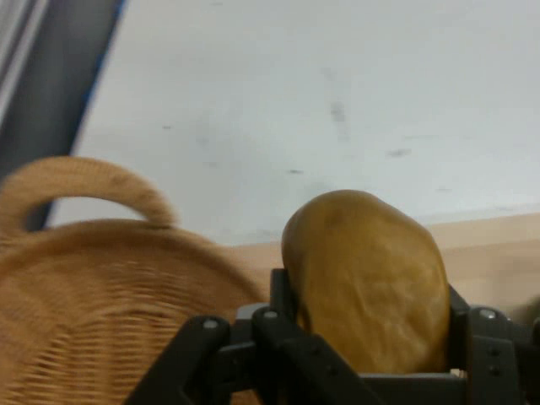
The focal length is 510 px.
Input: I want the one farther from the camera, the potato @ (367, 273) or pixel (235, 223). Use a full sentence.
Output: Ranking the potato @ (367, 273) and pixel (235, 223) by depth, the farther comes out as pixel (235, 223).
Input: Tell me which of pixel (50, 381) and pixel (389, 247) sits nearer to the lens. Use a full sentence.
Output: When pixel (50, 381) and pixel (389, 247) are compared by distance to the camera, the closer is pixel (389, 247).
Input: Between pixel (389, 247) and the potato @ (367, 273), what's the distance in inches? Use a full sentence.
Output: The distance separating pixel (389, 247) and the potato @ (367, 273) is roughly 0.4 inches.
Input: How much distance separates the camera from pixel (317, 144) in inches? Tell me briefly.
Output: From the lens, pixel (317, 144) is about 16.8 inches away.
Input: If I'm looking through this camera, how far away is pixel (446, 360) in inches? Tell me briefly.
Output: The camera is separated from pixel (446, 360) by 5.5 inches.
